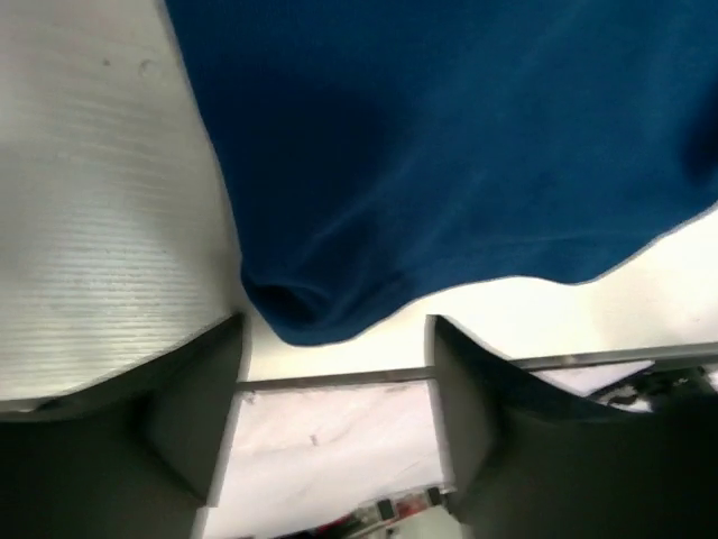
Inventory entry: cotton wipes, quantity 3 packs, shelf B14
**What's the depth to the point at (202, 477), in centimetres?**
About 10.6 centimetres.

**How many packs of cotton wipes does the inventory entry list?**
The entry lists 3 packs of cotton wipes.

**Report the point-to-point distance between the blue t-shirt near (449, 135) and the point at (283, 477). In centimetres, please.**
About 33.4 centimetres.

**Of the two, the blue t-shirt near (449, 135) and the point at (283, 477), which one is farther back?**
The point at (283, 477).

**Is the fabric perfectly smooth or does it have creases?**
It has creases

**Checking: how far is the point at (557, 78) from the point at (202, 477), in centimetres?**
About 12.7 centimetres.

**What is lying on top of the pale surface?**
A blue cloth

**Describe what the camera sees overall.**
A dark blue cloth is spread over a pale surface, with one corner pointing toward the camera's gripper. Two dark gripper fingers reach in from the bottom of the view. Beyond the edge of the surface there is a whitish-pink area with some blurry dark and red items.

